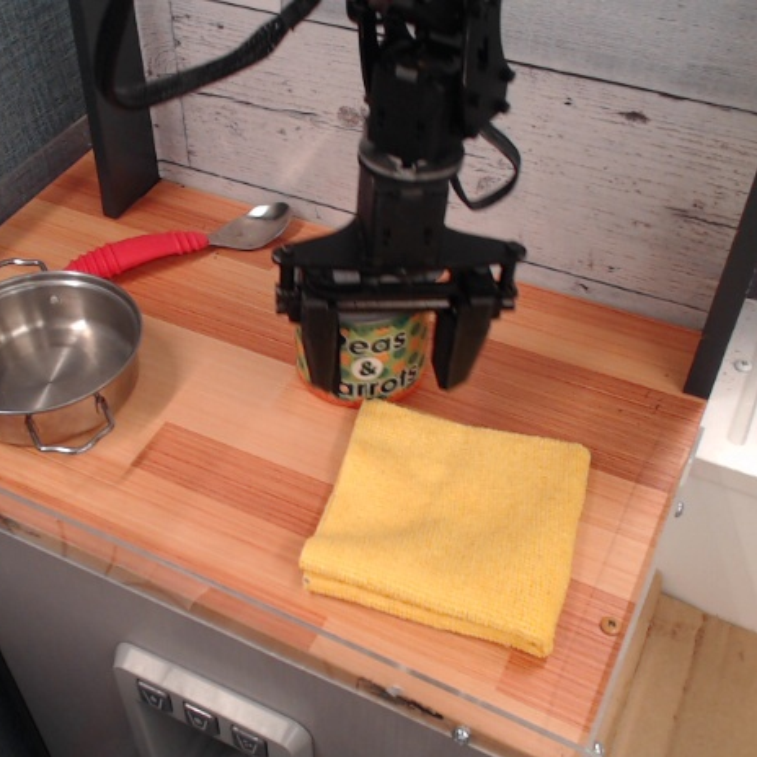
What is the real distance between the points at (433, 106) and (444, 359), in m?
0.127
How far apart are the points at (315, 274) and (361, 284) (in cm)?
2.1
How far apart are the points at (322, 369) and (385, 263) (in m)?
0.057
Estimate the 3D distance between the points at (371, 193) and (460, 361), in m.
0.087
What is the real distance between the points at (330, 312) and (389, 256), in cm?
3.3
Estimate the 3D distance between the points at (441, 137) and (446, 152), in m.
0.010
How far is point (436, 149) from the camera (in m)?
0.355
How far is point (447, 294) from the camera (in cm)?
41.1
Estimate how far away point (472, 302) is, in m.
0.404
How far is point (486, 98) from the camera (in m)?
0.356
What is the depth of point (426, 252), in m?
0.389
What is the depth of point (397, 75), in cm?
34.6
